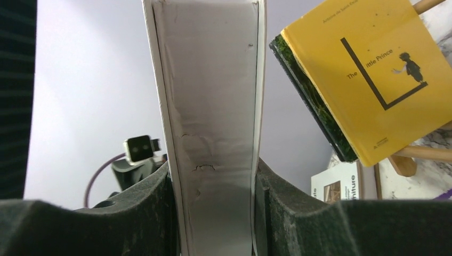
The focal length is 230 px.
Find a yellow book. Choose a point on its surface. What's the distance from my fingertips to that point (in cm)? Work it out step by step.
Where the fingertips would meet: at (219, 158), depth ≈ 14.9 cm
Yellow book: at (368, 54), depth ≈ 28.2 cm
Forward = object depth − fingertip depth = 28.2 − 14.9 = 13.3 cm
Right of the fingertips ≈ 17.8 cm
Down from the fingertips ≈ -11.1 cm
Straight-line distance = √(forward² + right² + down²) = √(13.3² + 17.8² + (-11.1)²) = 24.8 cm
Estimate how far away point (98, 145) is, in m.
0.728
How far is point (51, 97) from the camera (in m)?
0.703
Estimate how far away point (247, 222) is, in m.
0.118
